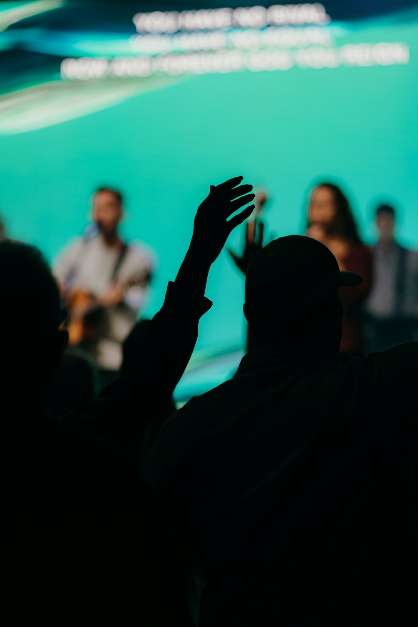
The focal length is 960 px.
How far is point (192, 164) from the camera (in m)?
5.345
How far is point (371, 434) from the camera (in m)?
2.476
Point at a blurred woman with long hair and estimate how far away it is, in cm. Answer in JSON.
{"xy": [345, 253], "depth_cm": 471.3}
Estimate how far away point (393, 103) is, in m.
4.940
